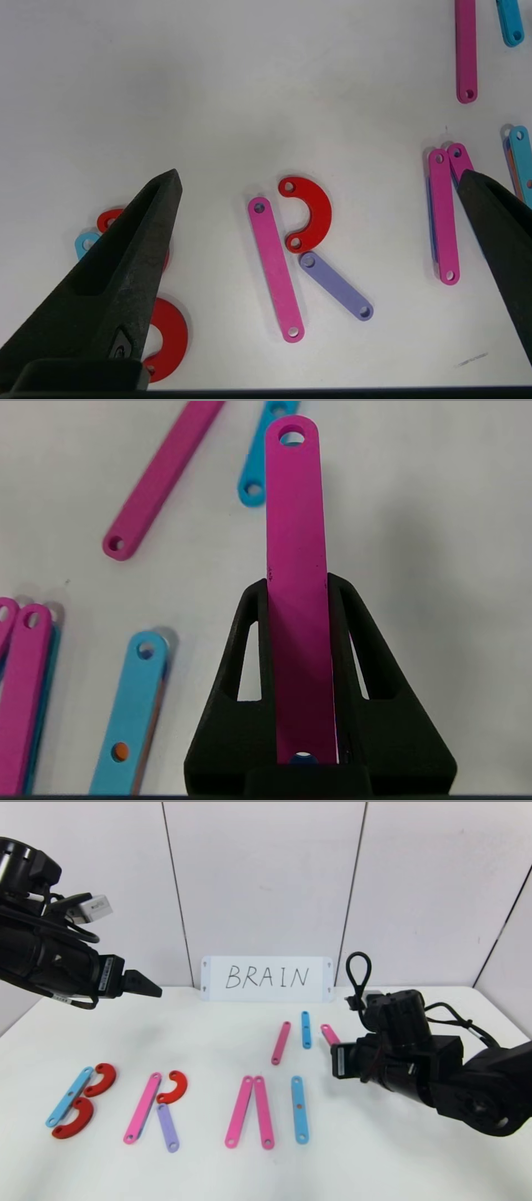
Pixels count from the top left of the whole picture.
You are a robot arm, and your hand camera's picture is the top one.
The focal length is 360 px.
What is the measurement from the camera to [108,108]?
0.311m

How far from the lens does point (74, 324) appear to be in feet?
0.235

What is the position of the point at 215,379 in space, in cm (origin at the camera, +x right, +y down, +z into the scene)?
(-4.4, 15.8, 31.7)

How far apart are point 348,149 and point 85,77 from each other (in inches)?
9.25

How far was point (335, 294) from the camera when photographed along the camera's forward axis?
32.2 cm

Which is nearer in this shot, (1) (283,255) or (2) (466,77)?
(1) (283,255)

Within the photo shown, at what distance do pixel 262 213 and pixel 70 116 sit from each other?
0.585 ft

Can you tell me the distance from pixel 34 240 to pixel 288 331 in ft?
0.735

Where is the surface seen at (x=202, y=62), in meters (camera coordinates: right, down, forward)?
(-0.055, -0.120, 0.318)

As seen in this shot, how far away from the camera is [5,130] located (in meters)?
0.304

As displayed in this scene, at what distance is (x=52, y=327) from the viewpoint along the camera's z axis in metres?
0.071

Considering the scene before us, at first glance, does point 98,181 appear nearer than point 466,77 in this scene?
Yes

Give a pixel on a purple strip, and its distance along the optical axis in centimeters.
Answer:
(335, 285), 32.2 centimeters

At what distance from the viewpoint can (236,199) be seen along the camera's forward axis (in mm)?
319

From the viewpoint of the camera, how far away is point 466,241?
0.339 m

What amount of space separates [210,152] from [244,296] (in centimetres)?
13.0

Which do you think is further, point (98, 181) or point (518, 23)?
point (518, 23)

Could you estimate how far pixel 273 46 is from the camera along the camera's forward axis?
1.061 ft
